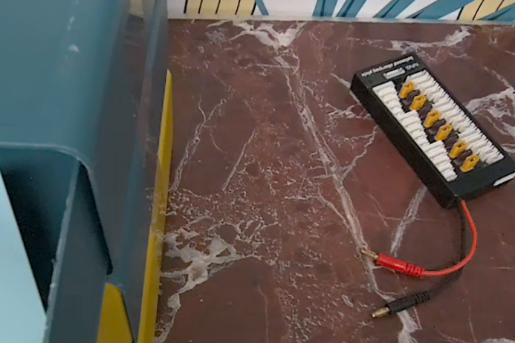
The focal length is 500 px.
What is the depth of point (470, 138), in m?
0.421
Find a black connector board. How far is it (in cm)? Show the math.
Location: (438, 138)
Opposite edges: (381, 64), (484, 191)
Size in the image = √((484 - 381)² + (191 - 64)²) = 164 px
Real size ≈ 14.2 cm
Distance = focal length × real size / size in the image = 500 × 14.2 / 164 = 43.3 cm
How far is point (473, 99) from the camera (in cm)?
46.8
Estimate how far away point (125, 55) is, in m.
0.185
